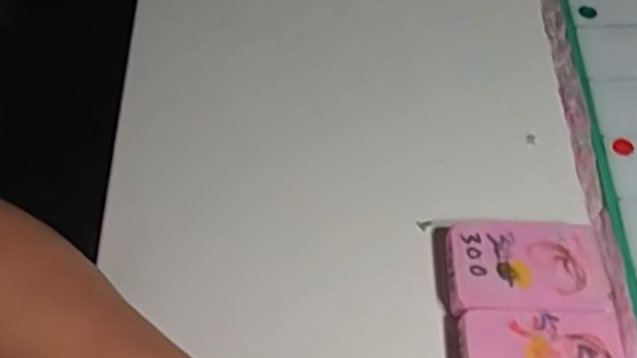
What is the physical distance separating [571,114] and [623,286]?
103mm

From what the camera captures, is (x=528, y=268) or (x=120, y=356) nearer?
(x=120, y=356)

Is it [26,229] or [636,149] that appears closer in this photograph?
[26,229]

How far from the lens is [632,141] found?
370 mm

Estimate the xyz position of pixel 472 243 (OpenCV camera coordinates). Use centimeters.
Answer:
(7.4, 3.1, 32.8)

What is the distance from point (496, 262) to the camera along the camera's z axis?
1.064 feet

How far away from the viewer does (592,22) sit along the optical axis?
41.1 centimetres

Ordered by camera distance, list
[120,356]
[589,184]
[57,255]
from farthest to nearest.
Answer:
[589,184], [57,255], [120,356]

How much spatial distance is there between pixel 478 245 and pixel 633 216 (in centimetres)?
8.5

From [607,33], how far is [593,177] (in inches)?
3.82

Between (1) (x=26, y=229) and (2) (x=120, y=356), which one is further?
(1) (x=26, y=229)

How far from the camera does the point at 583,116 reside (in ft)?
1.26

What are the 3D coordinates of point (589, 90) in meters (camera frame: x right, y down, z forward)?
(0.151, -0.049, 0.388)

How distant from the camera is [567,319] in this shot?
0.31 metres

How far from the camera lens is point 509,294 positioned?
1.037 ft

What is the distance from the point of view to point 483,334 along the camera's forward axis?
12.09 inches

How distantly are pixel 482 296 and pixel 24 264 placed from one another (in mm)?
207

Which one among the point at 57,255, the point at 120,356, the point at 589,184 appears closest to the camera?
the point at 120,356

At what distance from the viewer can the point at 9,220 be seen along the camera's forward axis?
0.30m

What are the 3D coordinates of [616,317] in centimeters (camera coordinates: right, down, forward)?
(13.8, 6.4, 32.0)

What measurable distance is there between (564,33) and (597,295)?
0.560 ft

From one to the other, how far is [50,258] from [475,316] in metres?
0.19

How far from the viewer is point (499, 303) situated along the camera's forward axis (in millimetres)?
314
